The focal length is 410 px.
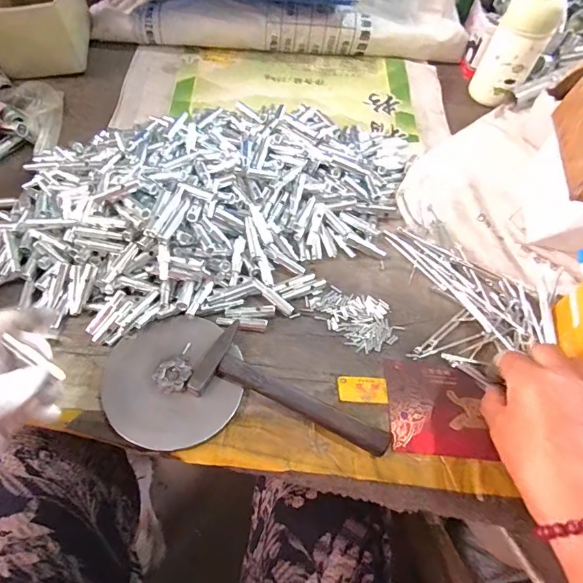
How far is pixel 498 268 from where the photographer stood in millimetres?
481

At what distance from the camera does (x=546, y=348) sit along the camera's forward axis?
35.2 centimetres

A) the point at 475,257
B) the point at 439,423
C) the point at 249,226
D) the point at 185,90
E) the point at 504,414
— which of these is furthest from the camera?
the point at 185,90

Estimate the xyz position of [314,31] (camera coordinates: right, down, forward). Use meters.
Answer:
(0.034, -0.413, 0.653)

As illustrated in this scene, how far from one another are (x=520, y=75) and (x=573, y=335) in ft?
1.353

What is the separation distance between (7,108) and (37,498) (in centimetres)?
48.2

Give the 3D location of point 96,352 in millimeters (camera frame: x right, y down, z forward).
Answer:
(-188, 59, 376)

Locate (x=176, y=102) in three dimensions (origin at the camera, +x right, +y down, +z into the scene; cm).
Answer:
(-17.4, -28.5, 60.1)

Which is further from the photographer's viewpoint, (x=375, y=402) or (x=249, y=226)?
(x=249, y=226)

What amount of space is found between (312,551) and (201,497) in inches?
19.82

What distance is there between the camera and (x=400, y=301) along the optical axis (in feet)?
1.474

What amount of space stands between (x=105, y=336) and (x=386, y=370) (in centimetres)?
27.4

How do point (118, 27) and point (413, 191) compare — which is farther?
point (118, 27)

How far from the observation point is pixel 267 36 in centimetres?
65.5

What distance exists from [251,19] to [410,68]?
263 millimetres

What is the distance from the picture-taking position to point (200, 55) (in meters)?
0.661

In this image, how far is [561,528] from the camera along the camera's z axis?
268mm

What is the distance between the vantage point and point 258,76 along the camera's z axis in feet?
2.127

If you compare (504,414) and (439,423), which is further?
(439,423)

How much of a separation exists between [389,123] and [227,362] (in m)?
0.443

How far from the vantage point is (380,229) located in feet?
1.620

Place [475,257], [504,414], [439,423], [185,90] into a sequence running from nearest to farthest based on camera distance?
[504,414]
[439,423]
[475,257]
[185,90]

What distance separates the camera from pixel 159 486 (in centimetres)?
85.3
